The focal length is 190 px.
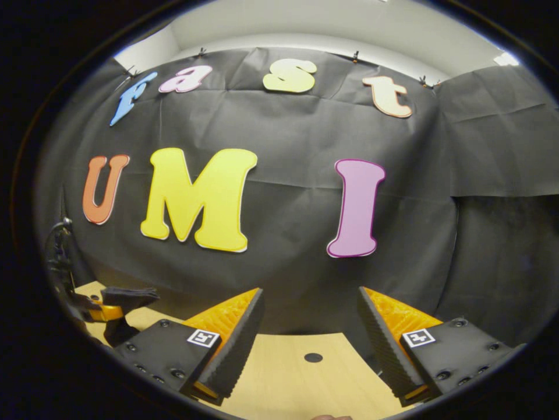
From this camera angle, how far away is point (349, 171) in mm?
445

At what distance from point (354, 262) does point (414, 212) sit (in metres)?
0.251

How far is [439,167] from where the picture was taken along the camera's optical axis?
17.16 inches

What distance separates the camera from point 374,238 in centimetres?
44.8

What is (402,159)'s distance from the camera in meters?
0.449

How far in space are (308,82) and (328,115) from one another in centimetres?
18.3

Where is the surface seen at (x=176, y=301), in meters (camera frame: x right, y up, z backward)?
(-0.337, -0.308, -0.443)

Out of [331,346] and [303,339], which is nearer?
[331,346]

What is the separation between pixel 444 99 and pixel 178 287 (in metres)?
1.292

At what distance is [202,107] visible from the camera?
0.472 metres

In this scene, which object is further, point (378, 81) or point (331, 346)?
point (378, 81)

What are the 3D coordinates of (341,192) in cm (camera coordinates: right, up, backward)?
(15.6, 5.0, -44.8)

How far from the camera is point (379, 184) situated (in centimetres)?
44.7

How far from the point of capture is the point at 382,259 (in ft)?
1.485

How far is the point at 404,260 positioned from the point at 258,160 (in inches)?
21.15

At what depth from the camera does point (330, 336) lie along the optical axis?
0.471 m

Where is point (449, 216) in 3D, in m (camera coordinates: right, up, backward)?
(0.557, -0.021, -0.421)

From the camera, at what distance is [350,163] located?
0.448 metres

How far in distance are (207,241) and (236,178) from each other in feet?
0.633

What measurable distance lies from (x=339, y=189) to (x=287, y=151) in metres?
0.178
